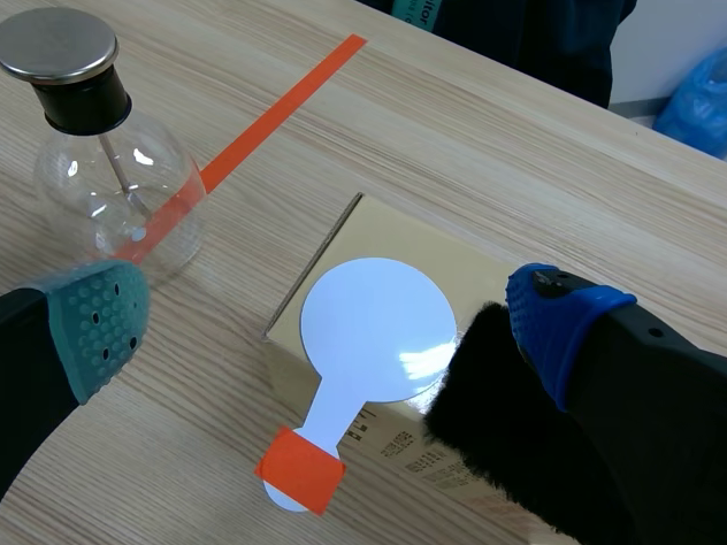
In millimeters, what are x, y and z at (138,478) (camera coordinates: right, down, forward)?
(-129, 118, 257)

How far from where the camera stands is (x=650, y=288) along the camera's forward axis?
365 millimetres

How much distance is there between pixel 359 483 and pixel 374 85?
1.191 ft

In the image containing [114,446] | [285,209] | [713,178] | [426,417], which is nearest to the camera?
[426,417]

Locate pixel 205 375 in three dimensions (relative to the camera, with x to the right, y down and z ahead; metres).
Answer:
(-0.102, 0.067, 0.291)

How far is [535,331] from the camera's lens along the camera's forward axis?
105mm

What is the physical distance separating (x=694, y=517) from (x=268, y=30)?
527 millimetres

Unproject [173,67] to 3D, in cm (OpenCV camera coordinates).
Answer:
(-18.3, -19.8, 42.9)

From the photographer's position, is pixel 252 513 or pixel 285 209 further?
pixel 285 209

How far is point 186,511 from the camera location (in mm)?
252

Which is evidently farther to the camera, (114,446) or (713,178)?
(713,178)

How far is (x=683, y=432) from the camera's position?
0.06m

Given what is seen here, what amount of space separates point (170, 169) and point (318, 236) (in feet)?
0.40

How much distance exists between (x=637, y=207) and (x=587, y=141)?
0.09m

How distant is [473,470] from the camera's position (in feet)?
0.60

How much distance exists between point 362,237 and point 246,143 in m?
0.21

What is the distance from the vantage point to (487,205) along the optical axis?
0.39m

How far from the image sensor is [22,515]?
0.24 meters

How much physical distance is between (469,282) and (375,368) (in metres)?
0.07

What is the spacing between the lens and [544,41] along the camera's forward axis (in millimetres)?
541

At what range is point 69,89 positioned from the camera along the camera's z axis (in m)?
0.20

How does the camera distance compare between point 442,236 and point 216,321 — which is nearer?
point 442,236

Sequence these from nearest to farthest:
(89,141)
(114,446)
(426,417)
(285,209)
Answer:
(426,417)
(89,141)
(114,446)
(285,209)
